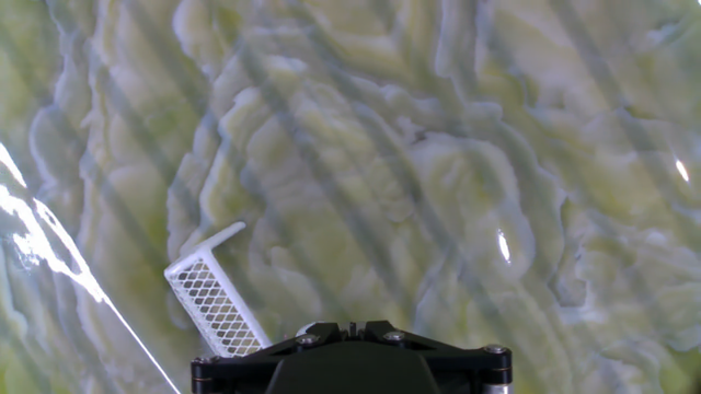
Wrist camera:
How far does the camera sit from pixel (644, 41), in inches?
That's 10.4 inches.
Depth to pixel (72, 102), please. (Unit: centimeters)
Depth: 30.3 centimeters.
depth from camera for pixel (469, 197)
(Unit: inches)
Depth: 11.3 inches.
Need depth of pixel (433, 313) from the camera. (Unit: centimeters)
Its depth is about 30.1 centimeters.
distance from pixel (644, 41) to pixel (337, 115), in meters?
About 0.169 meters, straight-line.
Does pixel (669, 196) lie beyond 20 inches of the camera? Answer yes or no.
No
